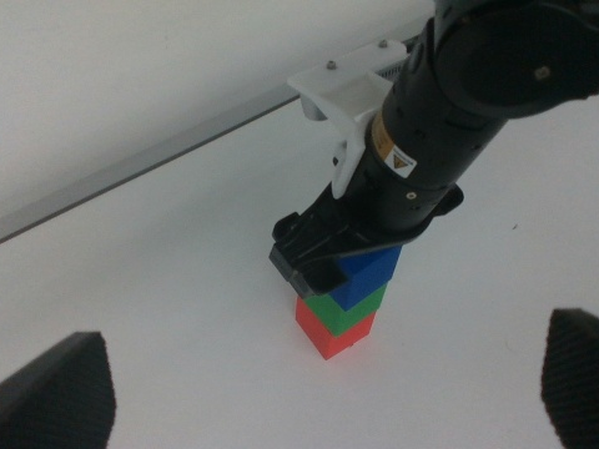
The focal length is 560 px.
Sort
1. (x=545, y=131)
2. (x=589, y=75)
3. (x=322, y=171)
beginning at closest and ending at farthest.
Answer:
1. (x=589, y=75)
2. (x=322, y=171)
3. (x=545, y=131)

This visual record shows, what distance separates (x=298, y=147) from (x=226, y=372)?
292mm

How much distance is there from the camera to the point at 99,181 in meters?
0.716

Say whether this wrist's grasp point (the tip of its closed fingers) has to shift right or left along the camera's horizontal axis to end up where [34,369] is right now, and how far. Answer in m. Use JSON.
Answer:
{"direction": "left", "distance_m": 0.051}

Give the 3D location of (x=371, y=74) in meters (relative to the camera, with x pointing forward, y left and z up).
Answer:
(0.334, -0.042, 0.089)

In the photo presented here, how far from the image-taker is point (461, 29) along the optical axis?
8.65 inches

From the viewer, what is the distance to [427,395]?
48.9 cm

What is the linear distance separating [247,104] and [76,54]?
26.6 centimetres

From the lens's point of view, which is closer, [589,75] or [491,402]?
[589,75]

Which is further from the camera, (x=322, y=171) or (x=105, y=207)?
(x=322, y=171)

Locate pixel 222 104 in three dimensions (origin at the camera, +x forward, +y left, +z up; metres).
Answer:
(0.779, 0.106, 0.166)

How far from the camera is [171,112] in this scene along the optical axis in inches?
28.85

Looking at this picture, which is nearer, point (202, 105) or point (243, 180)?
point (243, 180)

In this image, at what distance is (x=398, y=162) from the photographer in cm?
28.5

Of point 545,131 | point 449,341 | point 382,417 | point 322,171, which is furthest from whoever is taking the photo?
point 545,131

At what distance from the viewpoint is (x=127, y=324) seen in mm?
516

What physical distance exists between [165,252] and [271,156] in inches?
6.91

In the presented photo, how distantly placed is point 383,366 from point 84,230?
32.7 centimetres

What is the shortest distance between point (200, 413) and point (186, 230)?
19.6 centimetres

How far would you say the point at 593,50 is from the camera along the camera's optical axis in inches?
8.40

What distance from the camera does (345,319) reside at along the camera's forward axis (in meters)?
0.452

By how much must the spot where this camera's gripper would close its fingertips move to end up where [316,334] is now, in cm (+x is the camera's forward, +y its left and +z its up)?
(37.7, -1.0, -6.6)

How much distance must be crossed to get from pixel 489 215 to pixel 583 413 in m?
0.565

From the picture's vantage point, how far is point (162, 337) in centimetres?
51.0

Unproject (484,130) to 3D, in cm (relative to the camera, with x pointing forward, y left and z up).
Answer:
(25.6, -8.4, 4.3)

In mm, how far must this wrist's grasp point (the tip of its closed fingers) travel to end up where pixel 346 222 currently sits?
219

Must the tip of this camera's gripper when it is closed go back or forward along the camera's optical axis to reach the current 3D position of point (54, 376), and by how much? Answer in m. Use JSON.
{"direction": "back", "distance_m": 0.021}
